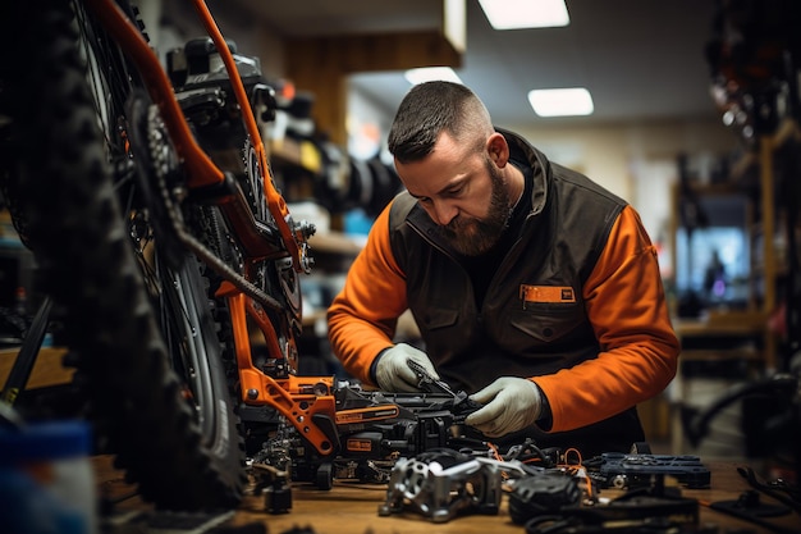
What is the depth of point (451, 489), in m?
0.938
